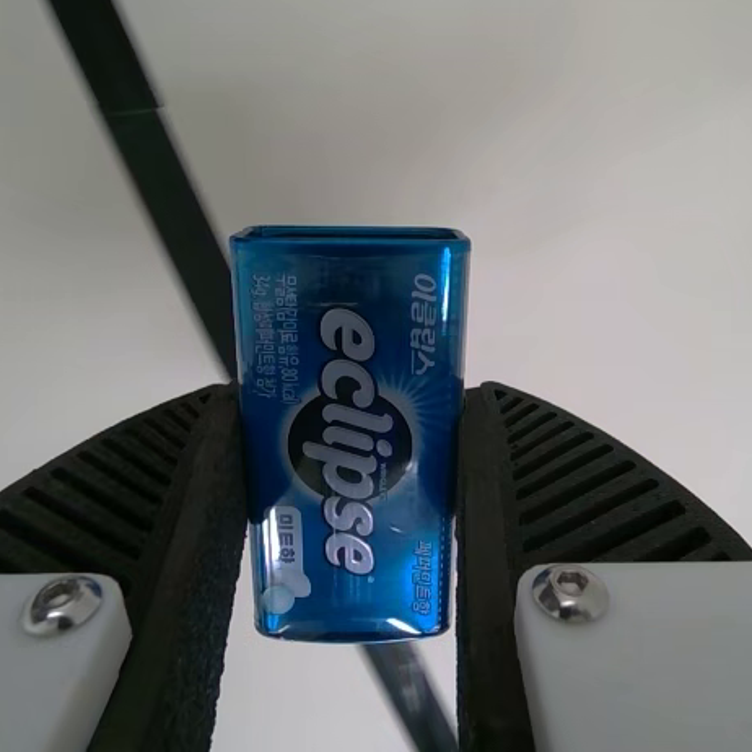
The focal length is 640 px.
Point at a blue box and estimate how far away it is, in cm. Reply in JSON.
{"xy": [350, 313], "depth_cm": 10.2}
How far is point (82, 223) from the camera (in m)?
0.20
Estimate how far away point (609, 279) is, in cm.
20.7
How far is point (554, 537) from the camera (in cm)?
7.9
